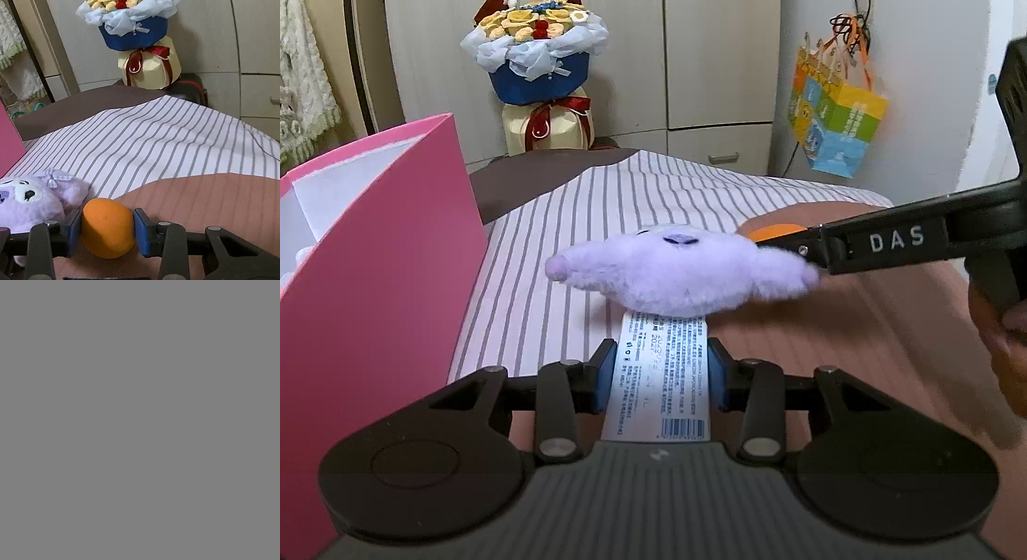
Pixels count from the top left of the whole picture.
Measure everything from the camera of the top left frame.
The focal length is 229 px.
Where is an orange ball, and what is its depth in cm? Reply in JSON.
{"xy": [106, 227], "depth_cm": 12.7}
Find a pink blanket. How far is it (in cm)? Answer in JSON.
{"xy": [240, 216], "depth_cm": 16.0}
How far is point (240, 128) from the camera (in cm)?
30.1
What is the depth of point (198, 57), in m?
0.727
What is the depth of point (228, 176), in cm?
19.4
